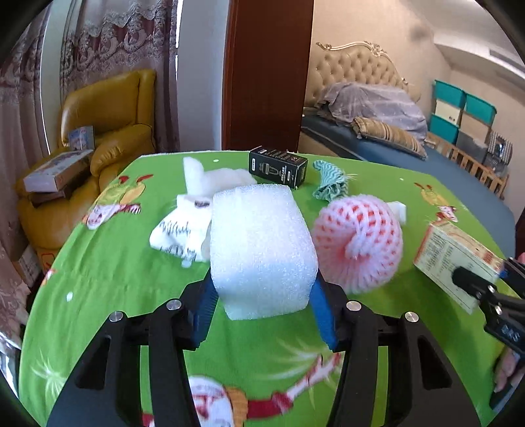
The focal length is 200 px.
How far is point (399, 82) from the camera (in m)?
1.723
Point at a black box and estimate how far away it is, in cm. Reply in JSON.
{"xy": [285, 168], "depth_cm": 29.0}
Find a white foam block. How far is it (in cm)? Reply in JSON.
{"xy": [263, 257], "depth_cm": 9.4}
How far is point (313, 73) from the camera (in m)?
1.494
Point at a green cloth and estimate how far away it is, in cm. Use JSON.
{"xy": [108, 269], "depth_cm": 16.1}
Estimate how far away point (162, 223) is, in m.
0.175
